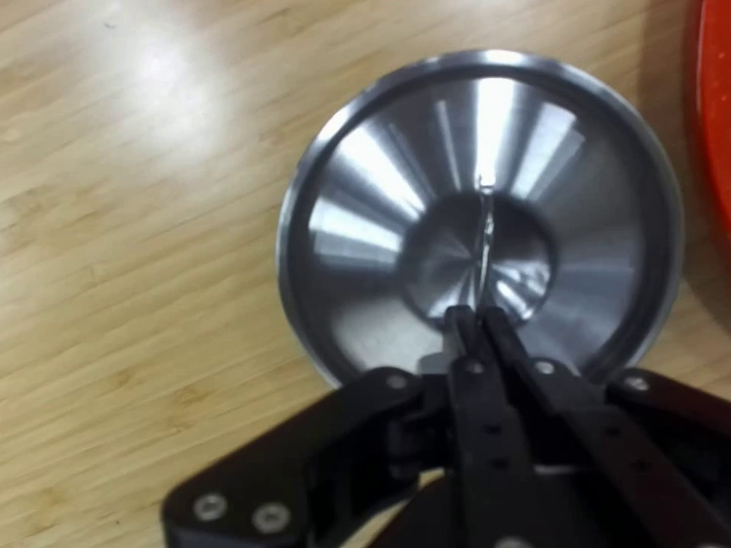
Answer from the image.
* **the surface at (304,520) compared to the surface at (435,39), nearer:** The surface at (304,520)
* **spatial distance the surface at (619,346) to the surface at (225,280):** 13.5 centimeters
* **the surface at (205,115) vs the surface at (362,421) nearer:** The surface at (362,421)
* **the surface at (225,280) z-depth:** 19.5 centimeters
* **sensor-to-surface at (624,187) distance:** 17.6 centimeters
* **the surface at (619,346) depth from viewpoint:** 18.4 centimeters
